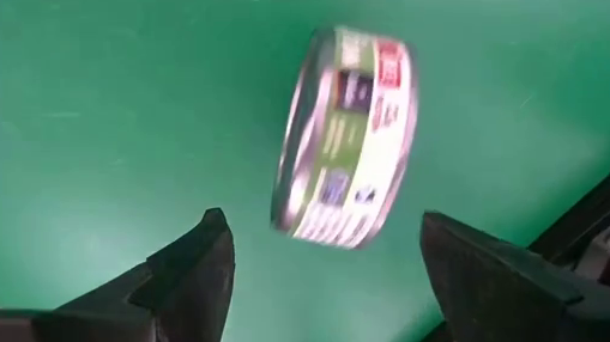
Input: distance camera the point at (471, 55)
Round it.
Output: Around 19 cm.
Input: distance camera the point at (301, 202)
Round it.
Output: Around 13 cm.
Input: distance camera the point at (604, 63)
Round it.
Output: Around 19 cm.
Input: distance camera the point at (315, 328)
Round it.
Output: Around 27 cm.
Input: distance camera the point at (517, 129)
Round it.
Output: Around 21 cm.
